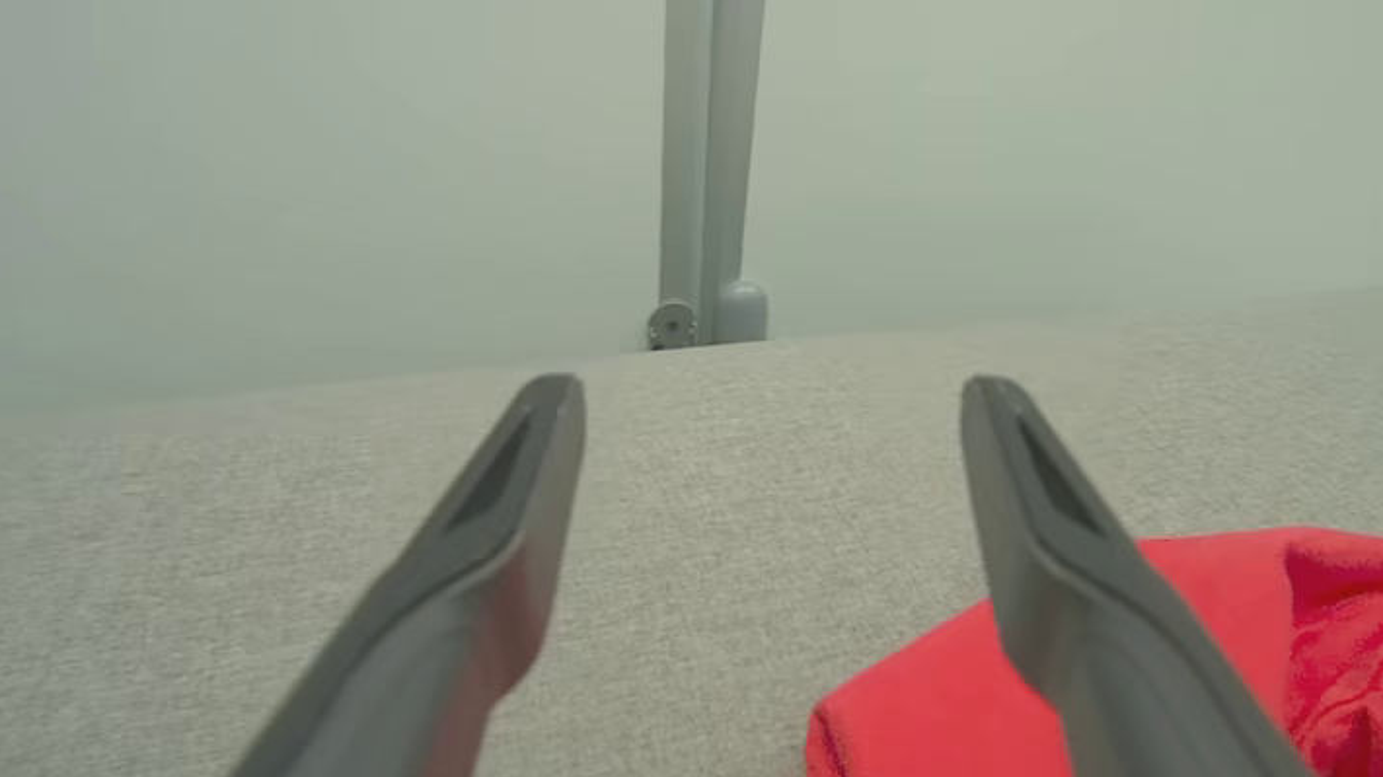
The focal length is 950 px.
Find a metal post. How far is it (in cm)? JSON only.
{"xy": [713, 18], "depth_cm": 62.2}
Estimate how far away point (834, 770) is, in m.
0.182
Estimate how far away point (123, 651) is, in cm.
23.3
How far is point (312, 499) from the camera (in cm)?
29.3
